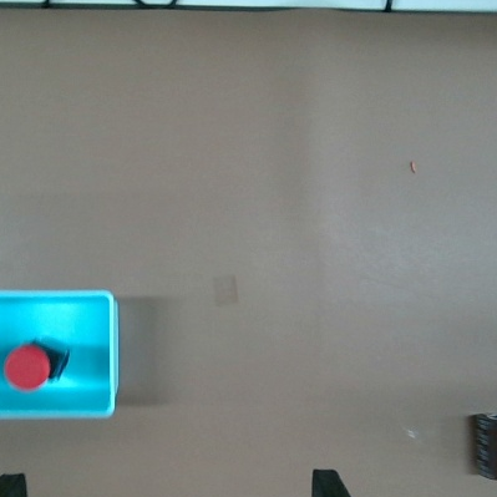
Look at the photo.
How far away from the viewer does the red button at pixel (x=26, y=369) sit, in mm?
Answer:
Approximately 407 millimeters.
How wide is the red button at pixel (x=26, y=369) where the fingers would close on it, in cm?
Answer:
Approximately 3.9 centimeters.
